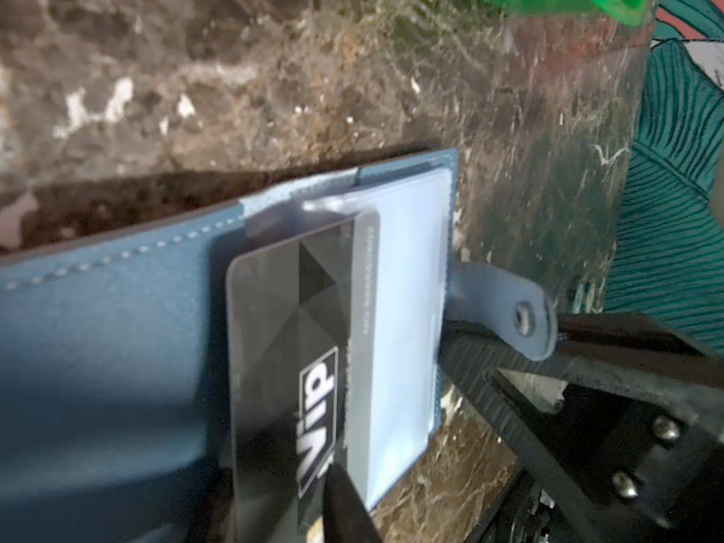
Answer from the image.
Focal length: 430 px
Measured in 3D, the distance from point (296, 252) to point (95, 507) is 5.4 centimetres.
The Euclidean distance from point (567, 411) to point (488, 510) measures 16.0 centimetres.
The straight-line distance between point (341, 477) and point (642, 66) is 55.1 centimetres.
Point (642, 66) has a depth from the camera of 49.9 centimetres.
